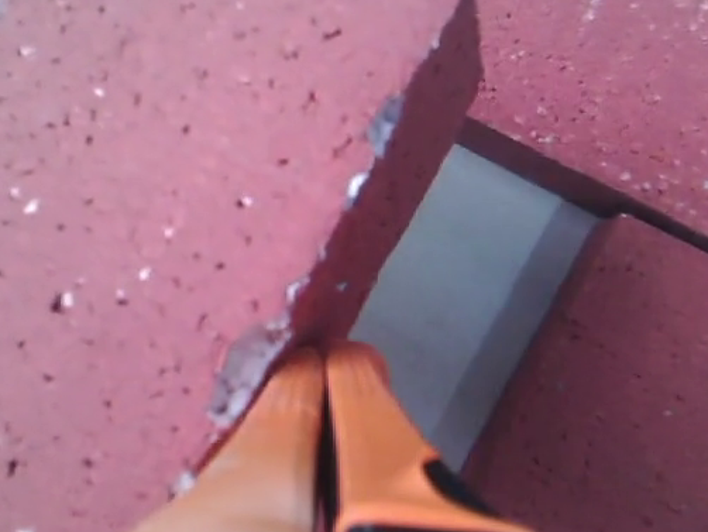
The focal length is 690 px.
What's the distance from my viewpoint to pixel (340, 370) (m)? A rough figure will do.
0.10 metres
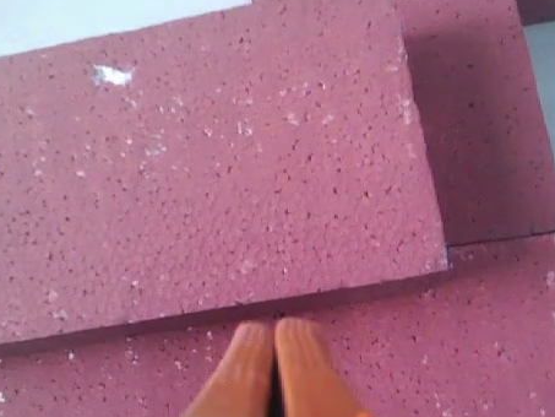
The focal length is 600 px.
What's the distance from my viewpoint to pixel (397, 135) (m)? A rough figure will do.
0.22 metres
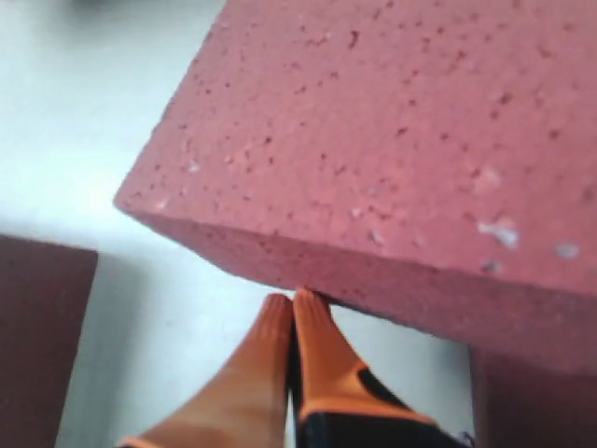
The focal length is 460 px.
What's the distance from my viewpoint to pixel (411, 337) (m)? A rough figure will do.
0.16 metres
